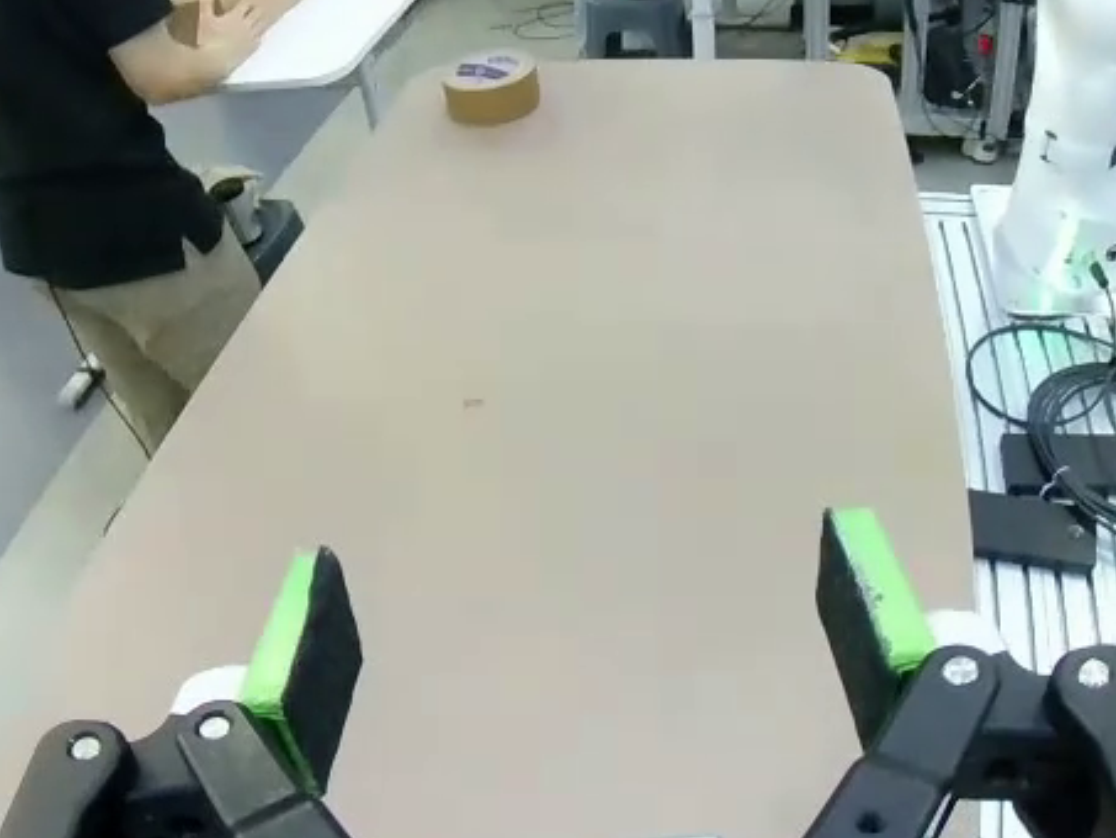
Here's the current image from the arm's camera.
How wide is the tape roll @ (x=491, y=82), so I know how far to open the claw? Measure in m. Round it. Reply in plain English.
The span of the tape roll @ (x=491, y=82) from edge to edge is 0.10 m.
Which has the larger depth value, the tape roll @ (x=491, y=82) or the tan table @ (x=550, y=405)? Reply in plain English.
Comparing how far the tape roll @ (x=491, y=82) and the tan table @ (x=550, y=405) are from the camera, the farther is the tape roll.
